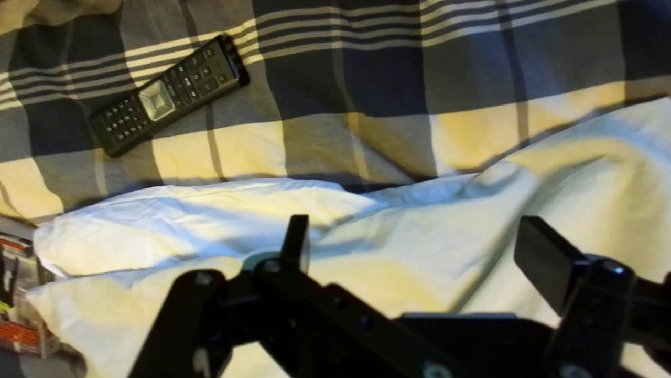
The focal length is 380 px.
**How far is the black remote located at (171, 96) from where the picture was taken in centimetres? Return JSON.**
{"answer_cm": 38.9}

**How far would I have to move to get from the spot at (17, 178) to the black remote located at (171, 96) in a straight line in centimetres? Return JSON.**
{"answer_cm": 25.5}

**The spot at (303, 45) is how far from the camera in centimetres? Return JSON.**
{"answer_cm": 35.3}

